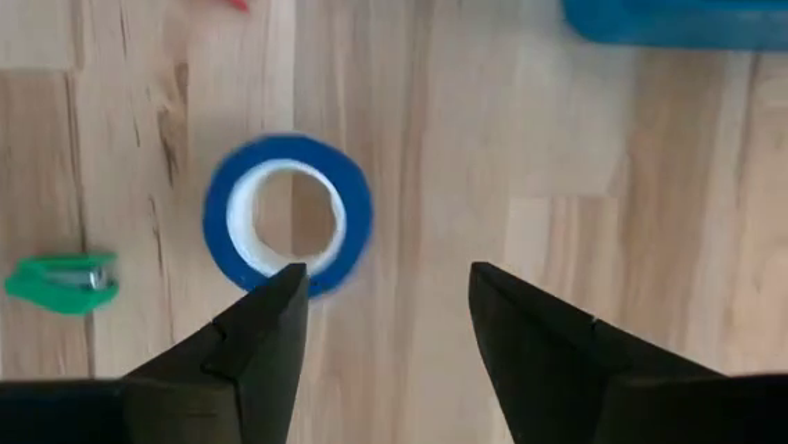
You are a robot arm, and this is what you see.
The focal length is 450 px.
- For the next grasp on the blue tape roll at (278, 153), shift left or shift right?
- It's left for the blue tape roll at (278, 153).
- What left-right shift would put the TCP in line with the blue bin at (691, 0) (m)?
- Maybe 0.072 m to the right.
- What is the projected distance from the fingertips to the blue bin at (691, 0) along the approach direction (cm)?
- Looks like 2.3 cm.
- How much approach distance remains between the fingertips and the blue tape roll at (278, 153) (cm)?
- 6.0 cm in the pointing direction.
